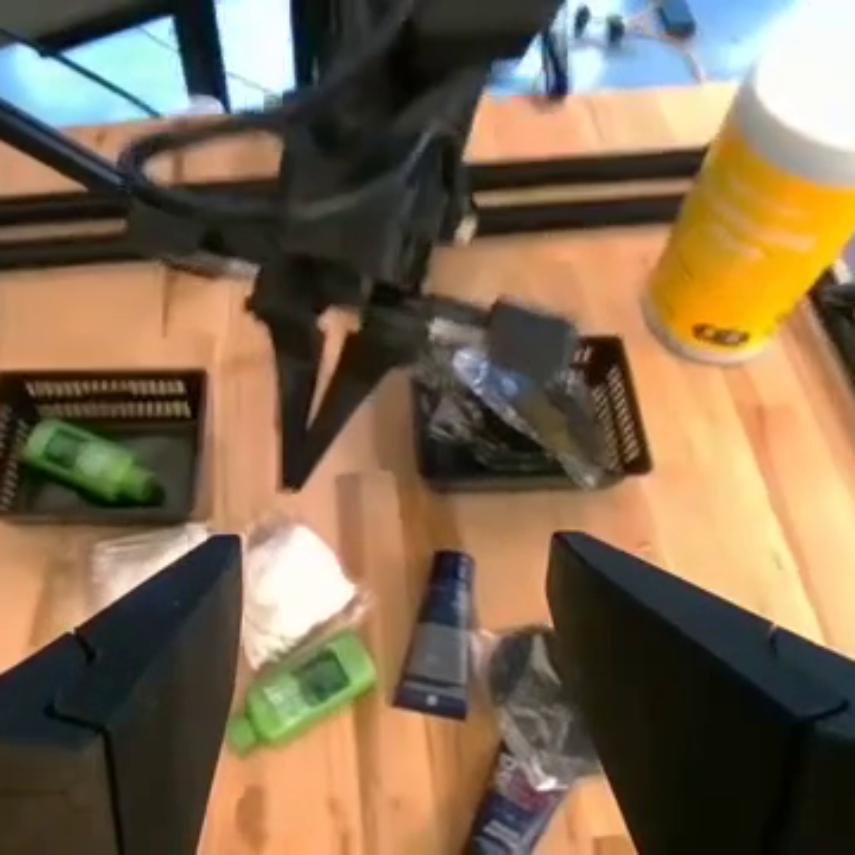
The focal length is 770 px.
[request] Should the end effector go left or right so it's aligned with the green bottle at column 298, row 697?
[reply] For the green bottle at column 298, row 697, it's left.
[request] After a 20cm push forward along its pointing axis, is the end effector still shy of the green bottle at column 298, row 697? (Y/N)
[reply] Y.
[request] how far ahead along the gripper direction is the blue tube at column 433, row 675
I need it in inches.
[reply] Still 11.8in.
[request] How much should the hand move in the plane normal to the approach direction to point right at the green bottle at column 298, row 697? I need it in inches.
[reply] It's 1.3in left and 10.2in down in the gripper's frame.
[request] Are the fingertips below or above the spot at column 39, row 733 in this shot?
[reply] The fingertips appear above the spot at column 39, row 733 in the shot.
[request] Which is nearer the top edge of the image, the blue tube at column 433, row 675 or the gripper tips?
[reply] The gripper tips are closer to the top edge than the blue tube at column 433, row 675.
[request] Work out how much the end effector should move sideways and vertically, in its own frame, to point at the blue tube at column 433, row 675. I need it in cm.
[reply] In the gripper frame, pointing the fingers straight at the blue tube at column 433, row 675 calls for a shift of 5.0cm right and 25.8cm down.
